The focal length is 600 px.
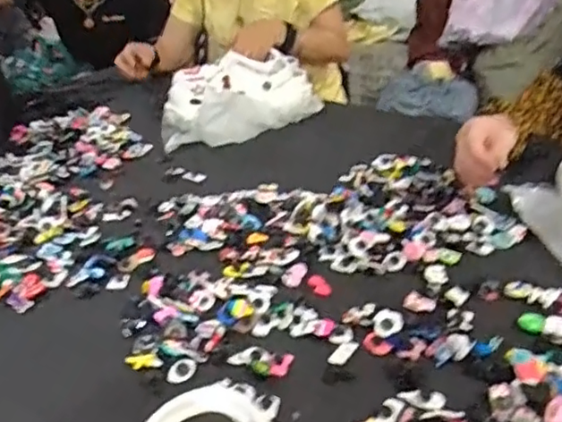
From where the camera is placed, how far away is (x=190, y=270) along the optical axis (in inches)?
27.27

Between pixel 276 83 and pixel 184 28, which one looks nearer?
pixel 276 83

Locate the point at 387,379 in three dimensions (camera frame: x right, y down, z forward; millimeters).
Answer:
(93, 148, 521)

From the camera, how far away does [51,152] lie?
1013 millimetres

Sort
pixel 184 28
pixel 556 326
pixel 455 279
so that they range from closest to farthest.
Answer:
1. pixel 556 326
2. pixel 455 279
3. pixel 184 28

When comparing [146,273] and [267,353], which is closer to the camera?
[267,353]

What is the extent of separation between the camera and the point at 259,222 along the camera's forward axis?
0.777m

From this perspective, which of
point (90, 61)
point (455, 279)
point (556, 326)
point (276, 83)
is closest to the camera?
point (556, 326)

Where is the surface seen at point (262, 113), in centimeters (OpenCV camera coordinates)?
(-3.3, -17.5, 106.3)

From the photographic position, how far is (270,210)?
0.793 metres

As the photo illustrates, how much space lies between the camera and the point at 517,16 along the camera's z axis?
2.550 meters

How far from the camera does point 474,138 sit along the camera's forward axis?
0.720 m

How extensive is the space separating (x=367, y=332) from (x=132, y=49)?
2.929 ft

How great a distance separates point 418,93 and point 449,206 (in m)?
2.066

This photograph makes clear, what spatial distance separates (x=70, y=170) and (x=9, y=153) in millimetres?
172

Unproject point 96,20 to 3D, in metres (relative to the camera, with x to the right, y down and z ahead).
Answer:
(-0.556, -0.575, 1.792)

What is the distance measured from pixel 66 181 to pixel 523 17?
7.374 ft

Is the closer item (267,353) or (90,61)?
(267,353)

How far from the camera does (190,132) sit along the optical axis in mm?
1053

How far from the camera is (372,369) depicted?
533mm

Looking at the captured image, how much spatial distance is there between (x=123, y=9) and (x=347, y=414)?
5.401ft

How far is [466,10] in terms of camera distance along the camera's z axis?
261.4 cm

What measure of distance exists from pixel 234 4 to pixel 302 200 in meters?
0.777
